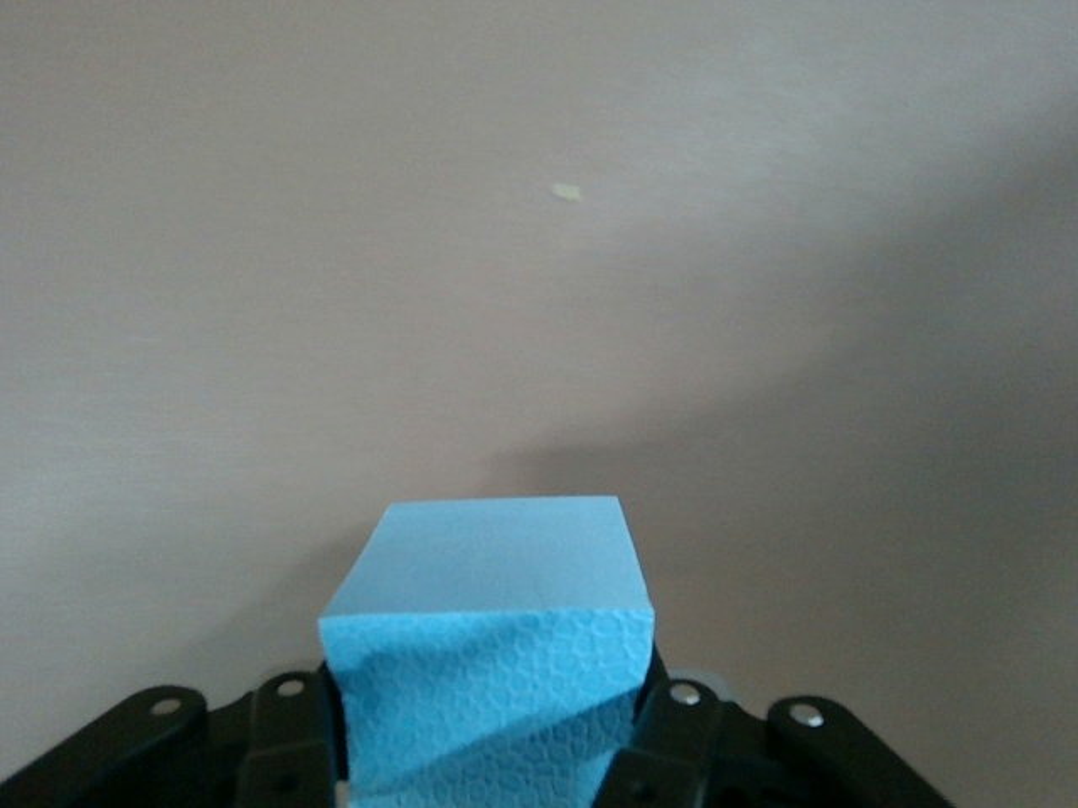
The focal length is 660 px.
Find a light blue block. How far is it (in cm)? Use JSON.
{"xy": [489, 627], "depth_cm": 11.6}
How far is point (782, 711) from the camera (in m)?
0.11
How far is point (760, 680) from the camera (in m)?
0.24
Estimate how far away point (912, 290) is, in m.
0.24
